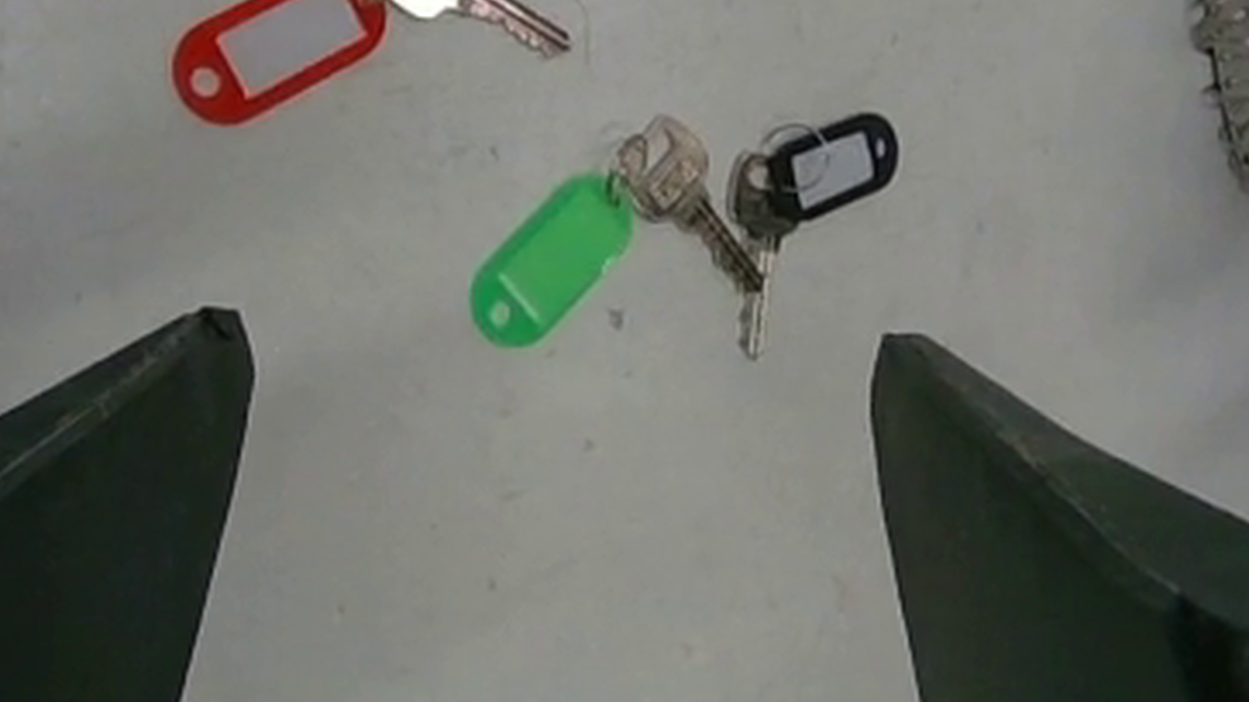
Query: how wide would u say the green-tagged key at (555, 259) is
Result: 2.3 cm
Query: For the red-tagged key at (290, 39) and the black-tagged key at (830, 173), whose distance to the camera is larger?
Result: the black-tagged key
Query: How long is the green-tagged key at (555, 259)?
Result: 4.9 cm
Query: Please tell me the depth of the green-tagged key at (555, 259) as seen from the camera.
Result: 31.8 cm
